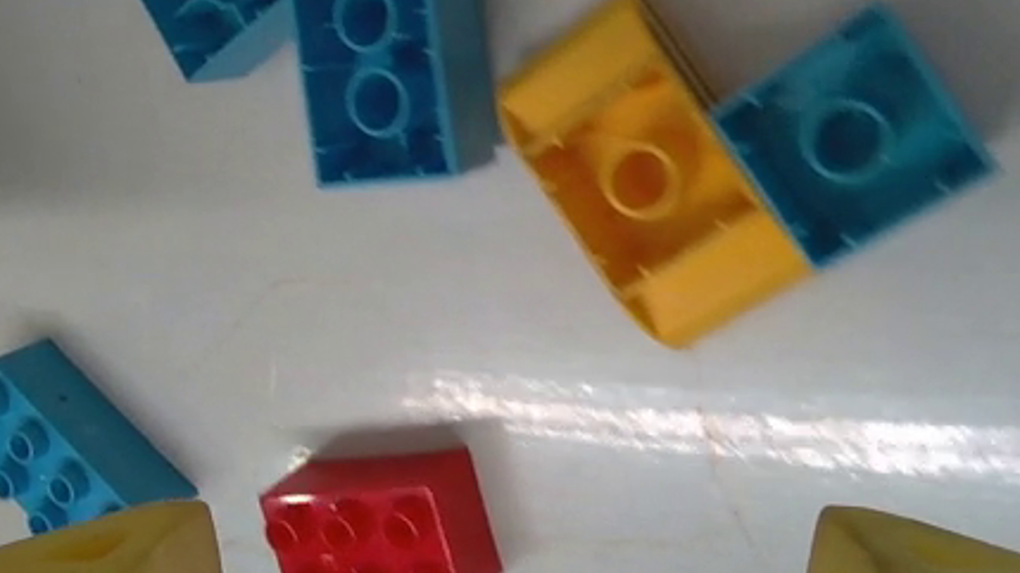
> Do you know how wide the teal lego at (x=852, y=134) is?
I'd say 0.03 metres.
> distance camera the yellow lego at (x=650, y=200)
It's roughly 0.16 metres from the lens.
> How far is the yellow lego at (x=650, y=200) to the teal lego at (x=852, y=134)?
Straight line: 0.03 metres.
